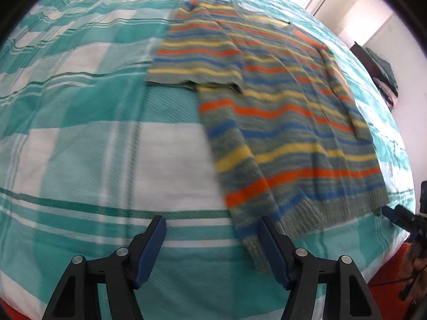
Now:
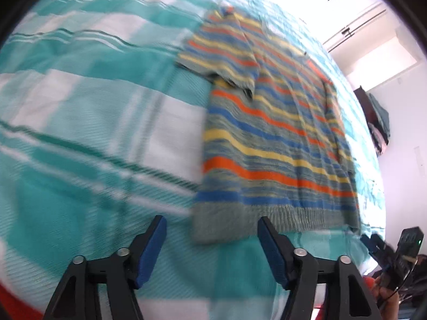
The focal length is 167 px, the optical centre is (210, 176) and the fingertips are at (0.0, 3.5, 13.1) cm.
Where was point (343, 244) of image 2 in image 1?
[373, 228]
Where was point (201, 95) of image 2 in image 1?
[179, 109]
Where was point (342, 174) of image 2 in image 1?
[360, 148]
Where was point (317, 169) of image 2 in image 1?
[332, 152]
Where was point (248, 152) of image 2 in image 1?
[252, 160]
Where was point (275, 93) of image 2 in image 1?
[268, 79]
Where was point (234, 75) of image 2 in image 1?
[214, 73]
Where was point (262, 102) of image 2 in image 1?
[255, 94]
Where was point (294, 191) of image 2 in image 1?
[310, 183]
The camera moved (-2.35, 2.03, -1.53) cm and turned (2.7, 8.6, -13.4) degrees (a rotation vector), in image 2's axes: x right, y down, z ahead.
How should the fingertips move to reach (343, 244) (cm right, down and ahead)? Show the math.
Same point in image 1: (373, 228)
Lens distortion: too large to triangulate
Depth by eye ≈ 20.4 cm
Right of the camera ≈ 23.2 cm
Down from the camera ≈ 12.0 cm
Offset = (right, down, depth) − fingertips = (23.2, 12.0, 20.4) − (0.0, 3.5, 13.1) = (23.2, 8.5, 7.3) cm
Is that point where the fingertips would close? no
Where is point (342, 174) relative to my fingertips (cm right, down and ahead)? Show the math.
Same point in image 1: (360, 148)
Lens distortion: too large to triangulate
Depth by eye ≈ 21.0 cm
Right of the camera ≈ 21.4 cm
Down from the camera ≈ -0.2 cm
Offset = (right, down, depth) − fingertips = (21.4, -0.2, 21.0) − (0.0, 3.5, 13.1) = (21.4, -3.7, 7.9) cm
Is that point where the fingertips would close? no
